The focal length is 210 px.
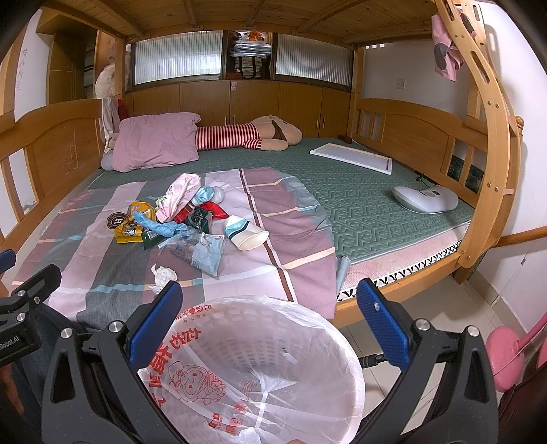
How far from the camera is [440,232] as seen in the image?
1.806 feet

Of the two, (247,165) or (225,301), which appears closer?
(225,301)

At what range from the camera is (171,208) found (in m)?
0.453

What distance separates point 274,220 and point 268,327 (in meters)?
0.310

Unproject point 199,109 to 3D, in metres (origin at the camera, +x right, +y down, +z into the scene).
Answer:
(-0.538, -0.842, 1.359)

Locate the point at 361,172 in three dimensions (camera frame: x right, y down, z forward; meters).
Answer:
(0.461, -0.253, 0.989)

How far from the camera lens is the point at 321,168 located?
0.976m

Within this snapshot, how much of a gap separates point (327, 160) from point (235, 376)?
109.3 centimetres

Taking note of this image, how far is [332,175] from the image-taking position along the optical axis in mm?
910

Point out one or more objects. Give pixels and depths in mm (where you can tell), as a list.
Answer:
- ladder [492, 143]
- printed plastic bag [260, 365]: 354 mm

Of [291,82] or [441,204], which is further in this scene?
[291,82]

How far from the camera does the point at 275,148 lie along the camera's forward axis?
1.208m

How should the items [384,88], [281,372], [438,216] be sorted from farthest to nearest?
[384,88] > [438,216] > [281,372]

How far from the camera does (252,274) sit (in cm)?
39.8

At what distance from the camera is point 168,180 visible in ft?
2.557

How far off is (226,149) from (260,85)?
2.145 ft

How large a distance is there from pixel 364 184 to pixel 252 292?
0.708 m

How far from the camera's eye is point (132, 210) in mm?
464
